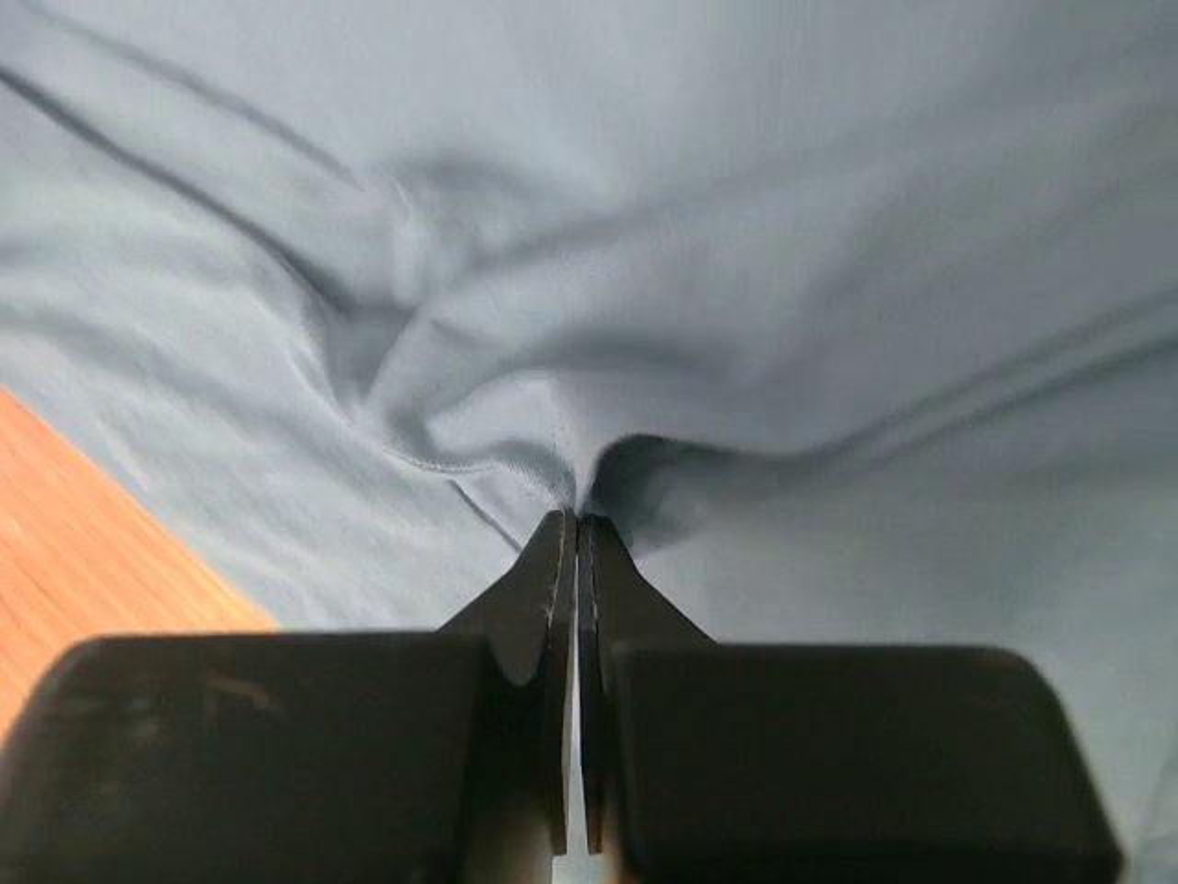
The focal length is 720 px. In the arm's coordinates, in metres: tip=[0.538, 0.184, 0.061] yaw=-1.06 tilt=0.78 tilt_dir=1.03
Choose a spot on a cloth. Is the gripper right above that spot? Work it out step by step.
Cloth: at (378, 284)
Where the gripper would land: (639, 489)
Gap right in the image: about -0.084 m
Gap up in the image: about 0.049 m
Image right, in the arm's axes = (cos(yaw), sin(yaw)) = (cos(-1.06), sin(-1.06)) = (0.489, -0.872)
Image up, in the arm's axes = (-sin(yaw), cos(yaw)) = (0.872, 0.489)
Move = gap right * image right + gap up * image up = -0.084 * (0.489, -0.872) + 0.049 * (0.872, 0.489) = (0.002, 0.097) m
New position = tip + move = (0.538, 0.184) + (0.002, 0.097) = (0.540, 0.281) m
Distance to move = sqrt(0.002^2 + 0.097^2) = 0.097 m
Lined up (within 0.02 m)? 0.097 >= 0.02, so no
